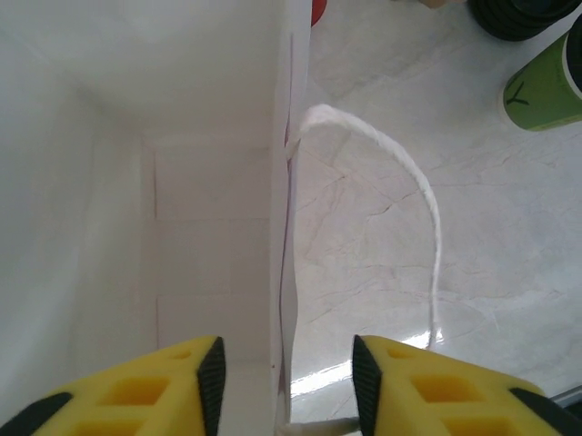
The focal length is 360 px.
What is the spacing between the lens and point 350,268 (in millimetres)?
350

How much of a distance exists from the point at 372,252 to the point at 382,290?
0.038 metres

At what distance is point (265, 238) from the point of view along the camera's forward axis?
345 mm

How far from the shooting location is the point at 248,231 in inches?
13.56

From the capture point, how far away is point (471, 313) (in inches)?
14.10

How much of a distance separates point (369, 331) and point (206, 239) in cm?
18.2

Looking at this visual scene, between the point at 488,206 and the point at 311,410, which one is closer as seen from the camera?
the point at 311,410

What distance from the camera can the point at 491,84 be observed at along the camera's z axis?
0.374 metres

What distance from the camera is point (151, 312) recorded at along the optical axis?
33.3 centimetres

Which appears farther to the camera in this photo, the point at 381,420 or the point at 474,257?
the point at 474,257

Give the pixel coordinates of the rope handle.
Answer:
(408, 164)

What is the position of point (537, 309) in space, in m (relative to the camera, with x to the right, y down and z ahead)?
(0.260, 0.093, 0.364)

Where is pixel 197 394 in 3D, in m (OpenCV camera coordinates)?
(-0.017, 0.034, 0.069)

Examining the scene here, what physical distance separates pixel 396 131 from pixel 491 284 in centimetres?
18.5

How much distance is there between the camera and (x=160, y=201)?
0.339 m

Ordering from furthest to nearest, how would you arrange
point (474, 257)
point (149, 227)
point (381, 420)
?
point (474, 257) > point (149, 227) > point (381, 420)

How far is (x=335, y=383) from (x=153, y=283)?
0.198 m

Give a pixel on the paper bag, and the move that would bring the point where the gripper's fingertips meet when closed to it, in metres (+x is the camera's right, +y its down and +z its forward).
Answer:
(209,236), offset (-0.073, -0.018, 0.248)

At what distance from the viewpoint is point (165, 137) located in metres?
0.338
